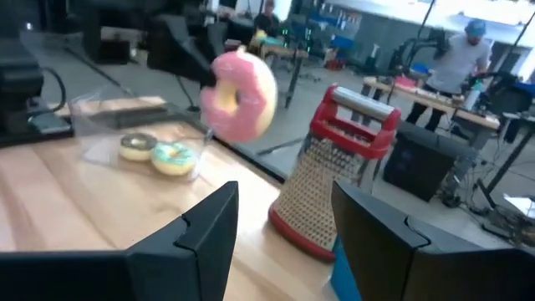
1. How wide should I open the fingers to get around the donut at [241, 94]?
The width across the donut at [241, 94] works out to 6.2 cm.
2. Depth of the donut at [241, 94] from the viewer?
From the lens, the donut at [241, 94] is about 24.2 cm away.
